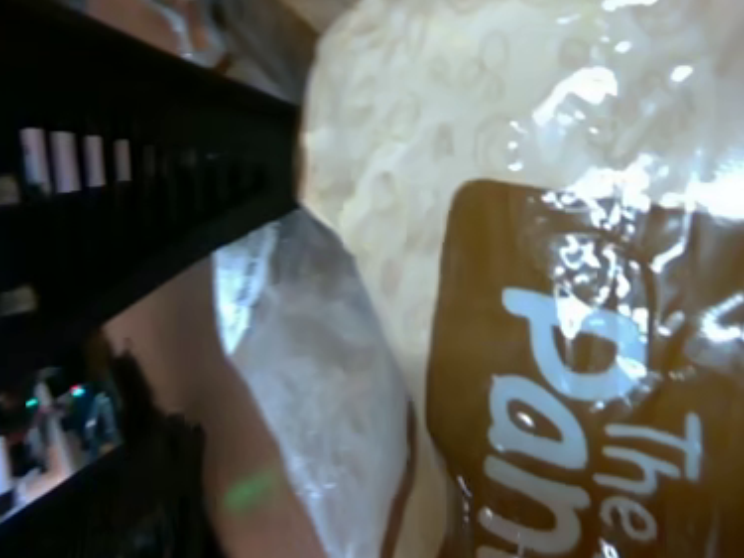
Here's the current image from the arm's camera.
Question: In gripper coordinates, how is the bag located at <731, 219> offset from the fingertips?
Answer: 3.2 centimetres to the right, 3.8 centimetres up, 0.1 centimetres back

